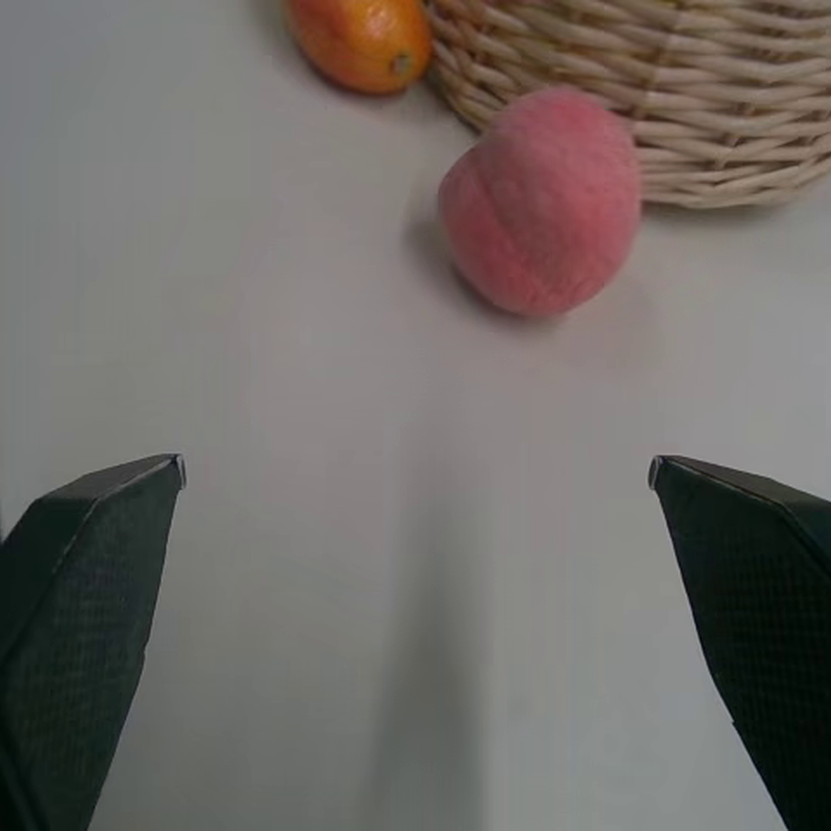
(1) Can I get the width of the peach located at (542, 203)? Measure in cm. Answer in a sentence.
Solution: It measures about 6.2 cm.
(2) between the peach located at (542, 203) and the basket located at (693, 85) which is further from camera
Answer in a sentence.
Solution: The basket is further.
